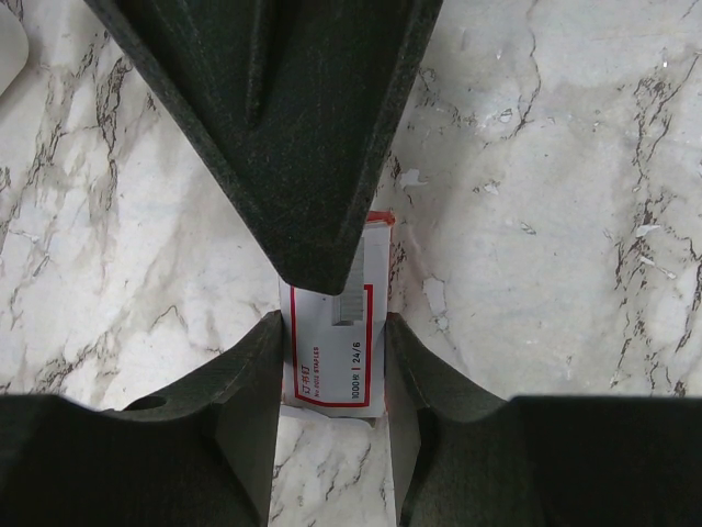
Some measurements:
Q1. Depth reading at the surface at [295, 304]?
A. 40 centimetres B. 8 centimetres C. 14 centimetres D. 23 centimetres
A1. C. 14 centimetres

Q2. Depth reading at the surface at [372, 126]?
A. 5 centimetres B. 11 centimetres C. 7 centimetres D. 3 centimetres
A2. C. 7 centimetres

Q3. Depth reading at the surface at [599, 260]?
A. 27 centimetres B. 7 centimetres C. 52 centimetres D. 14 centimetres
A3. D. 14 centimetres

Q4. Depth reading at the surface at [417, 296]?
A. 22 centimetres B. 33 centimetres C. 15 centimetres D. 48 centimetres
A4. C. 15 centimetres

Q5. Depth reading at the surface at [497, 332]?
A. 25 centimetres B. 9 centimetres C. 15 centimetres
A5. C. 15 centimetres

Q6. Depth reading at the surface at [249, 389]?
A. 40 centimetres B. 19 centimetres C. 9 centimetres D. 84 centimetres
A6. C. 9 centimetres

